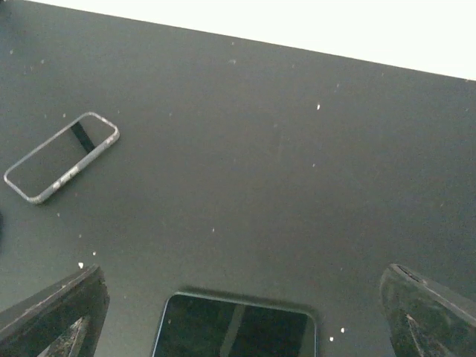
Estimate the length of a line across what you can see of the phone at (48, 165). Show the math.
Actual size ≈ 15.4 cm
Edges: (17, 192), (106, 119)
Size in the image = √((106 - 17)² + (192 - 119)²) = 115 px
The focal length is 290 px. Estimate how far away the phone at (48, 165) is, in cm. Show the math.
Depth = focal length × actual size / size in the image = 290 × 15.4 / 115 = 38.8 cm
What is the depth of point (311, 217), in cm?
34.3
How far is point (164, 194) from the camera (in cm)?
37.1
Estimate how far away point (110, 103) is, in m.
0.472
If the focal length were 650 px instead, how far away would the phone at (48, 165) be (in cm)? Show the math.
Depth = focal length × actual size / size in the image = 650 × 15.4 / 115 = 87.0 cm
